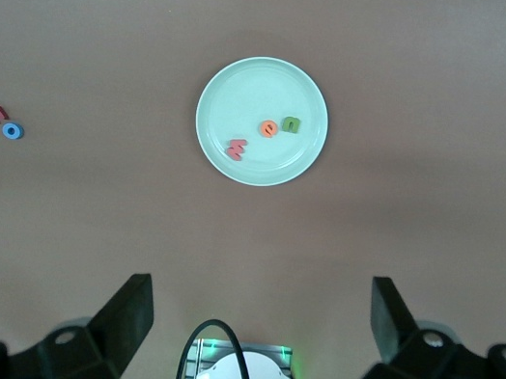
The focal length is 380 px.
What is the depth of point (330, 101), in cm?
58.5
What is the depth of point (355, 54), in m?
0.568
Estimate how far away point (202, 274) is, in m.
0.655
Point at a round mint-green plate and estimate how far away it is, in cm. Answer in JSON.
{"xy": [256, 90], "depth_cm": 56.9}
